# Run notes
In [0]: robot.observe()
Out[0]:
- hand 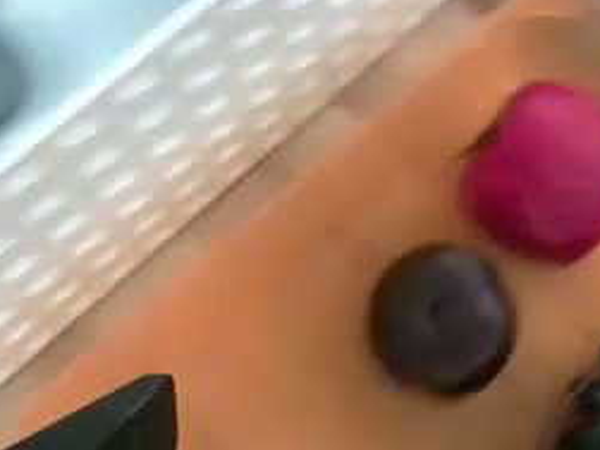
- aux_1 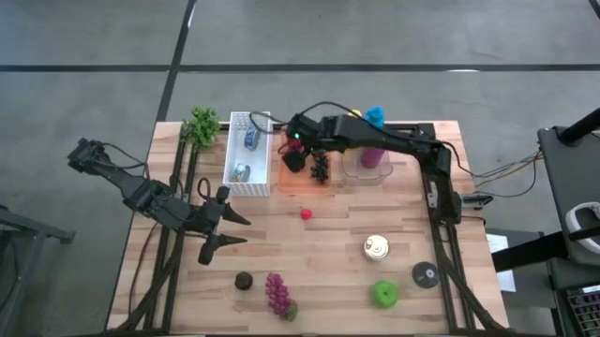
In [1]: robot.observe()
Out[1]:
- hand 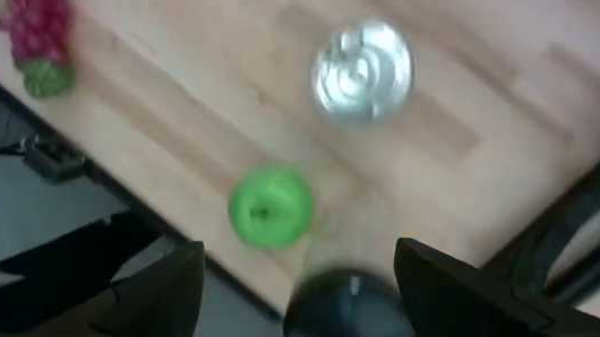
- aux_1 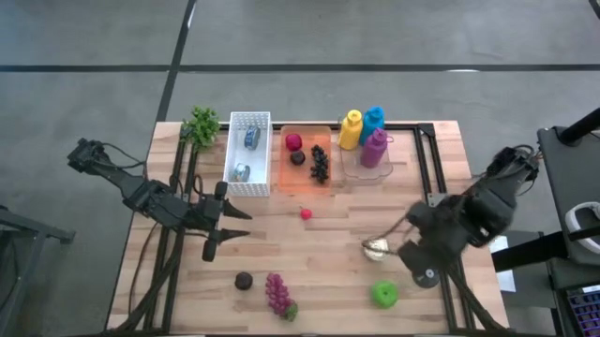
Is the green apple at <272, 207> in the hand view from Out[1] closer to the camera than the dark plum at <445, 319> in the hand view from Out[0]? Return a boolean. False
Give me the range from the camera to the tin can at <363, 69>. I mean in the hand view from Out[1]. 29.7 cm.
